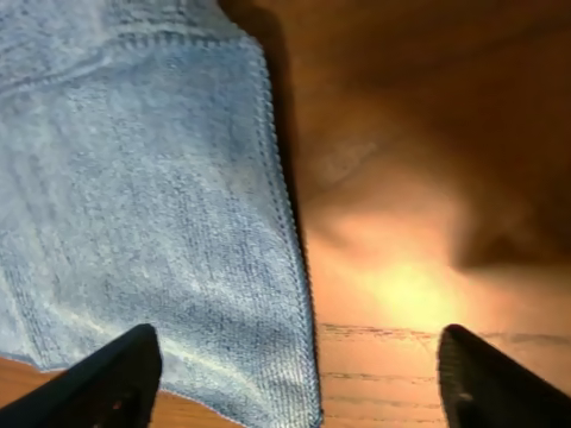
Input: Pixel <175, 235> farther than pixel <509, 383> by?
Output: 8.2 cm farther.
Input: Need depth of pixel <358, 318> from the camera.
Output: Roughly 12.7 cm.
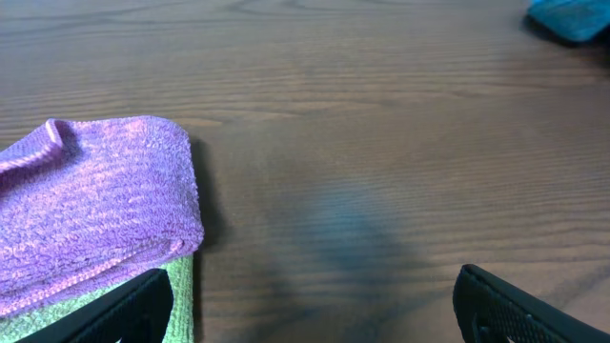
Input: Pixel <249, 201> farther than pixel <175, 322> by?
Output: 6.9 cm farther.
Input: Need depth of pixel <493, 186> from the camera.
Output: Roughly 24.9 cm.
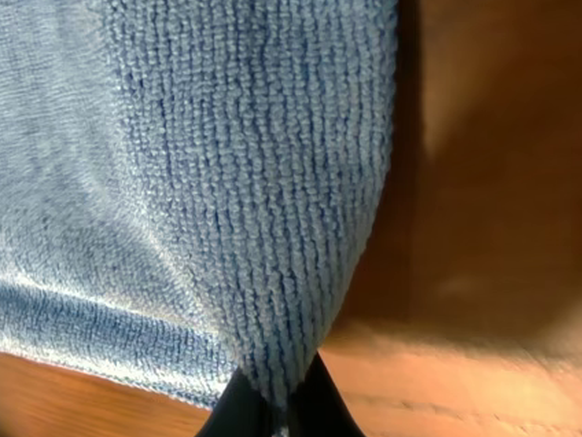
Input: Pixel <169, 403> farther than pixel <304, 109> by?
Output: 8.8 cm farther.
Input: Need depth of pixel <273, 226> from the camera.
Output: Roughly 8.1 cm.
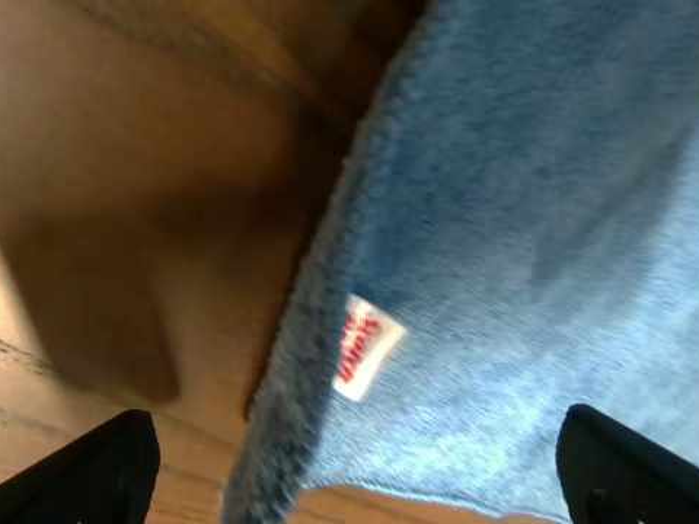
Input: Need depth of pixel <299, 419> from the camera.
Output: Roughly 7.4 cm.
